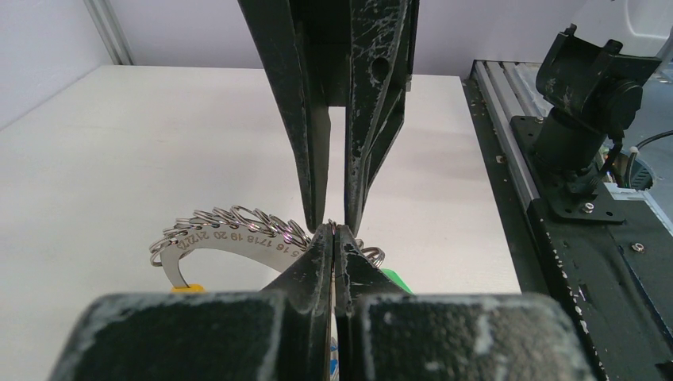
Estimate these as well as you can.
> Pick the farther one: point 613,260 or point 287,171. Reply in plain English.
Depth comparison of point 613,260 and point 287,171: the farther is point 287,171.
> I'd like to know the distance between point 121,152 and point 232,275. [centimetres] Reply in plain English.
The distance separating point 121,152 and point 232,275 is roughly 27.6 cm.
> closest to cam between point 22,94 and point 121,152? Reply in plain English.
For point 22,94 versus point 121,152, closer to the camera is point 121,152.
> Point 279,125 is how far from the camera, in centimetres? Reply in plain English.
Point 279,125 is at a depth of 50.3 cm.
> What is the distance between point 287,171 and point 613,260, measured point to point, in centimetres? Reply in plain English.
Measured point to point, point 287,171 and point 613,260 are 35.1 cm apart.
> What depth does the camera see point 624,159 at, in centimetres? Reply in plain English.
From the lens, point 624,159 is about 42.0 cm away.
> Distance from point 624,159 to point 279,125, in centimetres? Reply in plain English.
The estimated distance from point 624,159 to point 279,125 is 45.3 cm.
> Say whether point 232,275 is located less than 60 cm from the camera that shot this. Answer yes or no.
Yes.
